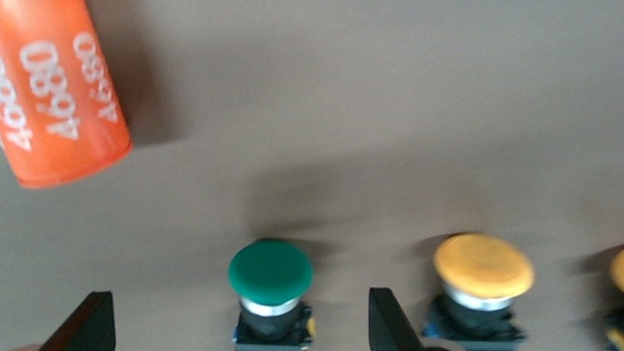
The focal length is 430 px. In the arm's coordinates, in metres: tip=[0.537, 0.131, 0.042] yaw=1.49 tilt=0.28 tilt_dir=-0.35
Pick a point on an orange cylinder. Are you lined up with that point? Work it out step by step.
Orange cylinder: at (13, 9)
Going straight down, the gripper lands at: (257, 227)
Error right in the picture ≈ -0.077 m
Error up in the picture ≈ 0.107 m
Picture right, in the arm's axes = (cos(yaw), sin(yaw)) = (cos(1.49), sin(1.49)) = (0.081, 0.997)
Picture up, in the arm's axes = (-sin(yaw), cos(yaw)) = (-0.997, 0.081)
Move = error right × picture right + error up × picture up = -0.077 × (0.081, 0.997) + 0.107 × (-0.997, 0.081) = (-0.113, -0.068) m
New position = tip + move = (0.537, 0.131) + (-0.113, -0.068) = (0.424, 0.063) m
Length of the move = √((-0.113)² + (-0.068)²) = 0.132 m
Lined up (within 0.02 m)? 0.132 ≥ 0.02, so no
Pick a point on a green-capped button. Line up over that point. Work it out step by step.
Green-capped button: at (271, 271)
Going straight down, the gripper lands at: (257, 227)
Error right in the picture ≈ 0.008 m
Error up in the picture ≈ -0.010 m
Picture right, in the arm's axes = (cos(yaw), sin(yaw)) = (cos(1.49), sin(1.49)) = (0.081, 0.997)
Picture up, in the arm's axes = (-sin(yaw), cos(yaw)) = (-0.997, 0.081)
Move = error right × picture right + error up × picture up = 0.008 × (0.081, 0.997) + (-0.010) × (-0.997, 0.081) = (0.011, 0.007) m
New position = tip + move = (0.537, 0.131) + (0.011, 0.007) = (0.548, 0.138) m
Length of the move = √(0.011² + 0.007²) = 0.013 m
Lined up to begin with (within 0.02 m)? 0.013 < 0.02, so yes
